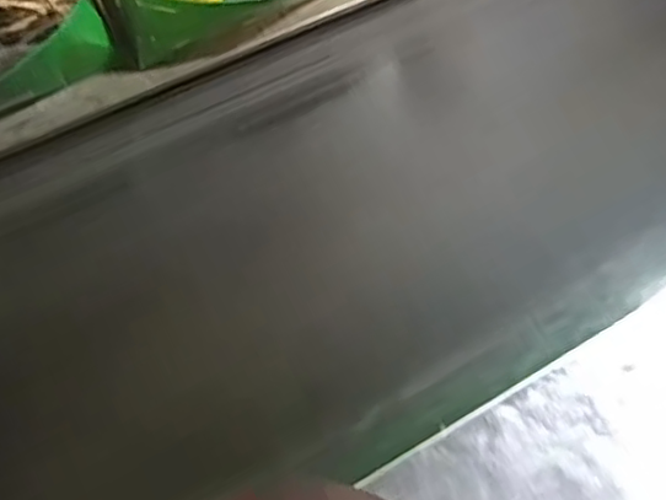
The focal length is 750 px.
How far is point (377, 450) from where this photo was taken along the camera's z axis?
2.133 feet

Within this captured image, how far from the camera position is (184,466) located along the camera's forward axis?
2.180 ft

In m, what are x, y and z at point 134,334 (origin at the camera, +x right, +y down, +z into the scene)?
(-0.173, 0.071, 0.683)

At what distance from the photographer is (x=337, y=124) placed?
0.899 metres

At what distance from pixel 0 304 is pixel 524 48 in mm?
730

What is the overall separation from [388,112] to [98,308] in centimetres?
44.1

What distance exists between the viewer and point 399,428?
0.664 metres

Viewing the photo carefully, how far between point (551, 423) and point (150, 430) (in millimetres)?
331

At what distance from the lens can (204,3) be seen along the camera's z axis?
0.808 meters

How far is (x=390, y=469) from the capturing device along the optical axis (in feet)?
1.936

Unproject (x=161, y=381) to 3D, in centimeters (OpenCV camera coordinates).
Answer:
(-14.8, 11.1, 68.2)

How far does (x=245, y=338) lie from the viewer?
0.728 m

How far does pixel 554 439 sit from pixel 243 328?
296 mm

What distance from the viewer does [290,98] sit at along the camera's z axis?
2.854 ft

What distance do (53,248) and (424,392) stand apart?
1.138 ft

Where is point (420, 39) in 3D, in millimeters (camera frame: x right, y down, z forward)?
(115, -274, 946)

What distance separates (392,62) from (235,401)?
471 mm

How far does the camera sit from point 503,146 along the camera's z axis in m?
1.002
